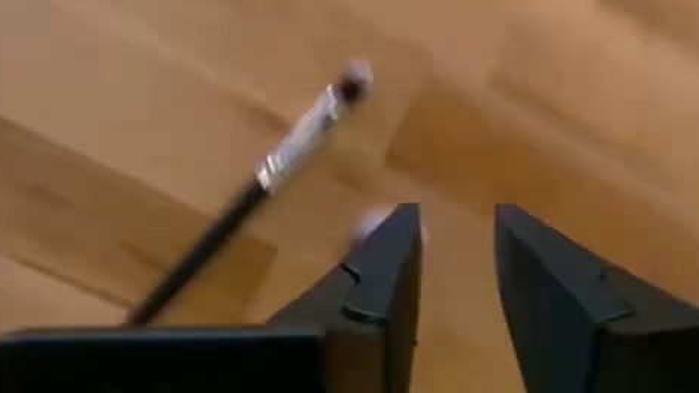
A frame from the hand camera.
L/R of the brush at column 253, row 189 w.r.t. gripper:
Left.
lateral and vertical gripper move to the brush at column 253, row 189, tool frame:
Left 7 centimeters; down 2 centimeters.
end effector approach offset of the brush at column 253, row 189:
6 centimeters.
